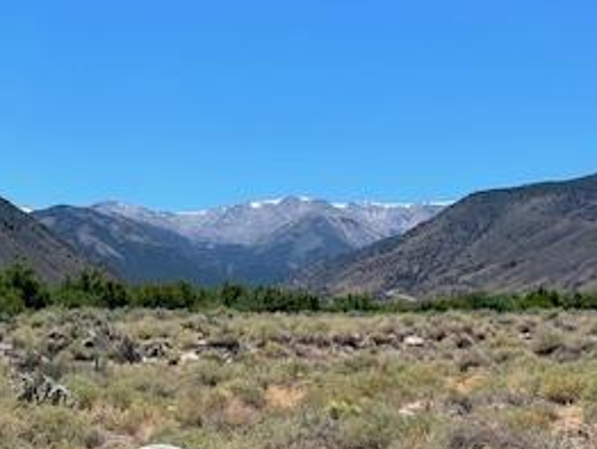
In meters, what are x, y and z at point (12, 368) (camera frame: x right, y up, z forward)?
(-7.09, -3.57, 23.88)

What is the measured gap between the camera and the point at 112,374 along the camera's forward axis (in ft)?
72.8

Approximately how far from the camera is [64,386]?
1931cm

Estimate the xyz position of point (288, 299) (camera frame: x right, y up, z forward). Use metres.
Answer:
(-0.61, -4.33, 55.57)

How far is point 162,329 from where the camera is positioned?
3419 cm

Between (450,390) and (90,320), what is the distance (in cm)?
2119

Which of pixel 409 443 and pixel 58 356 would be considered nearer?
pixel 409 443

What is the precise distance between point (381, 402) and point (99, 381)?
623 centimetres

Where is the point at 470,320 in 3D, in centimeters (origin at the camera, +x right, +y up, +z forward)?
(715, -405, 4125)

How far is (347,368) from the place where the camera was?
24592 millimetres

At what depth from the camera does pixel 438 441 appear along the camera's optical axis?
13.1m

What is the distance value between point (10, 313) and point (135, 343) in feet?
46.2

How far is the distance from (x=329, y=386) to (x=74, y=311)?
25181 millimetres

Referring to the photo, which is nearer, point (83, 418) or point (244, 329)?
point (83, 418)

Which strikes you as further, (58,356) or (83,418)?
(58,356)

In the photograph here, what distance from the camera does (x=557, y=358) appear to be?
27.2 m

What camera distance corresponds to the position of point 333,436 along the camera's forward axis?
1388 centimetres

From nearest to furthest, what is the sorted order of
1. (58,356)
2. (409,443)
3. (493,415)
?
(409,443) → (493,415) → (58,356)

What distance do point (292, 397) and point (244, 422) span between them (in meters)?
3.32

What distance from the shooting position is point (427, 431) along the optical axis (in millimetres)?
13957

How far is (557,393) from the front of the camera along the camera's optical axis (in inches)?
729

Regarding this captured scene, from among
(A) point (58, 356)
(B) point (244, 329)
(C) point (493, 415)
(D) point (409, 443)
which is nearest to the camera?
(D) point (409, 443)

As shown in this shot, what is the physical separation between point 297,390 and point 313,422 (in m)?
5.53
